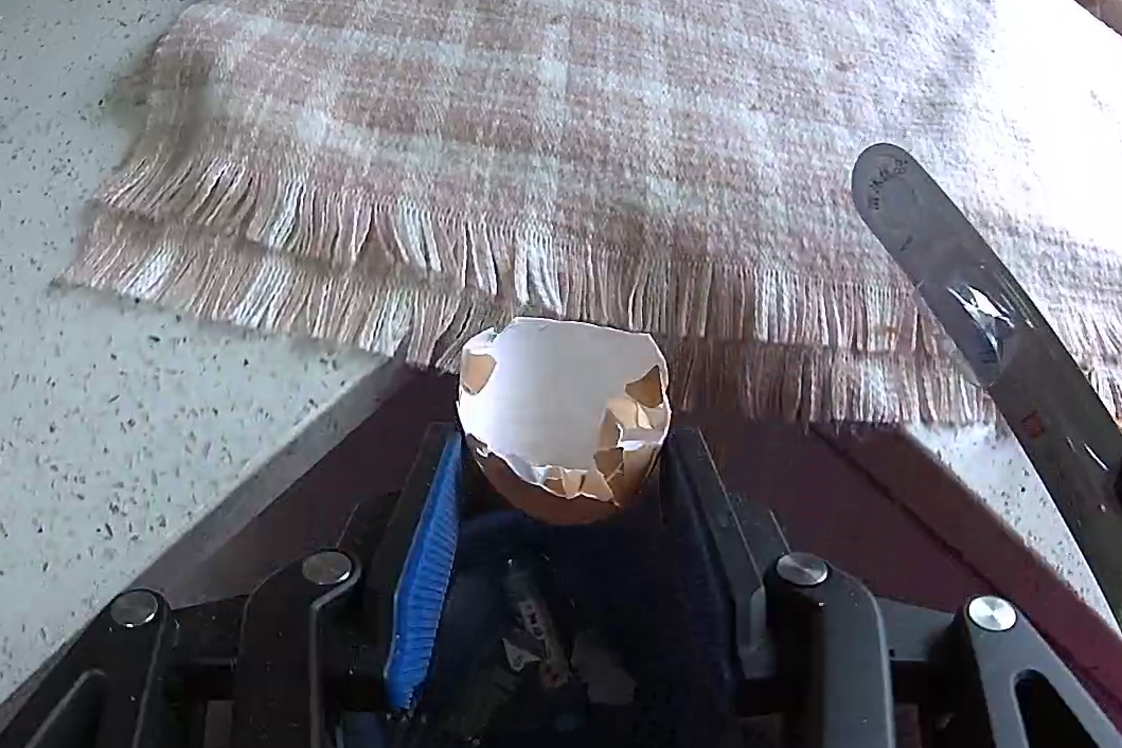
Width-wise, the broken eggshell at (558, 403) comes in at 3.8cm.
In terms of distance to the camera, between the broken eggshell at (558, 403) and the plaid cloth at (411, 129) the larger belongs to the plaid cloth.
